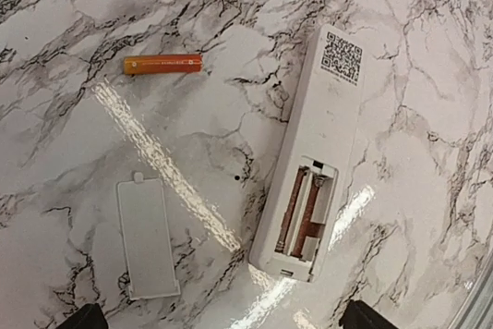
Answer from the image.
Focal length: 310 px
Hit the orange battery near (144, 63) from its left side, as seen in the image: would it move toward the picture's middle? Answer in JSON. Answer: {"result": "yes"}
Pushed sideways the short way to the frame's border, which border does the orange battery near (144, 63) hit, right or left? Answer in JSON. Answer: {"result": "left"}
